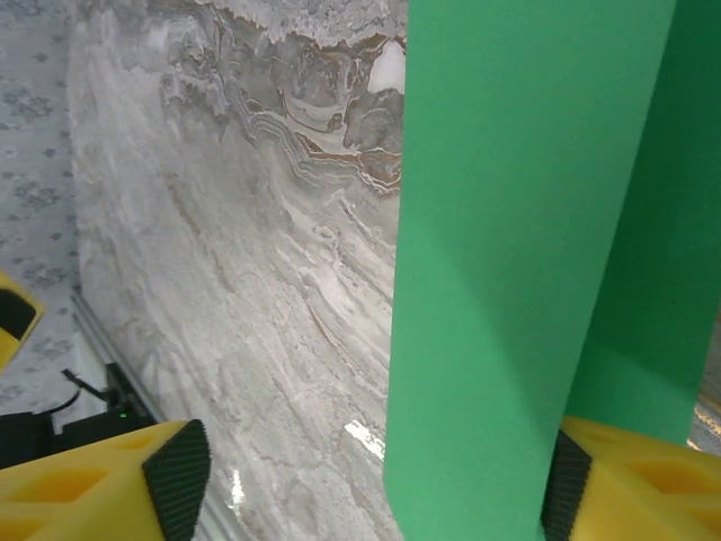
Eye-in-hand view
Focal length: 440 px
[INFO] 3D dist pixel [76, 69] to pixel [299, 382]: 46.2cm
[INFO] measured depth of the paper seen at [518, 282]: 8.1cm
[INFO] real distance pixel [278, 438] to the paper seen at [518, 282]: 20.7cm
